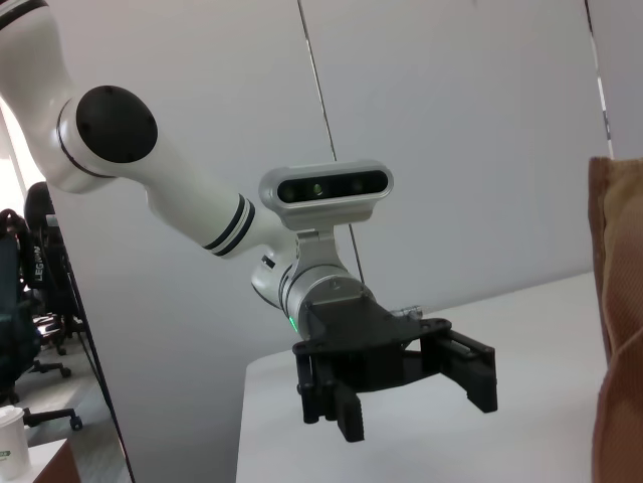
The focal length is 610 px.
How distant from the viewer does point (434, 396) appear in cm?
59.5

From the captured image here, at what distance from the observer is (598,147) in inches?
35.64

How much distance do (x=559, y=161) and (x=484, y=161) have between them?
0.367 feet

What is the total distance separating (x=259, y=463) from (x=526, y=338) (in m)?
0.339

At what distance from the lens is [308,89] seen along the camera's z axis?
2.792 feet

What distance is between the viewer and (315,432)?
0.577 meters

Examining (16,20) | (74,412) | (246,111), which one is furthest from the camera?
(74,412)

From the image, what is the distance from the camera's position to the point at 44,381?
390.8cm

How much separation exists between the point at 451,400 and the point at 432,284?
334 mm

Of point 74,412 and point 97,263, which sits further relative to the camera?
point 74,412

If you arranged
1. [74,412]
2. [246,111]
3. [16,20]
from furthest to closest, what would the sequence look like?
[74,412]
[246,111]
[16,20]

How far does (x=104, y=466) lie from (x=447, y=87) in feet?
7.192

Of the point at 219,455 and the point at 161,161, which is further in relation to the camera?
the point at 219,455

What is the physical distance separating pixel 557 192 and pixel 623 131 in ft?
0.410

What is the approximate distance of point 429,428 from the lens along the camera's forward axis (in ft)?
1.755

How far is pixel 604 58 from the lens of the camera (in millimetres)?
886

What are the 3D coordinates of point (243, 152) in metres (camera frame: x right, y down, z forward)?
(-0.119, -0.127, 0.852)

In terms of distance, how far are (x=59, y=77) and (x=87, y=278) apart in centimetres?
44.8

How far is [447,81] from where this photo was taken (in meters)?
0.874

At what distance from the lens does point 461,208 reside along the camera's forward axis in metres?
0.893

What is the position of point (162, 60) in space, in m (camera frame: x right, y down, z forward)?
(-0.225, -0.246, 0.828)

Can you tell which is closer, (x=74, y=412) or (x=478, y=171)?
(x=478, y=171)

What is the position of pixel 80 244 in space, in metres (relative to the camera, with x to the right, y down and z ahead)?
(-0.344, 0.001, 0.852)
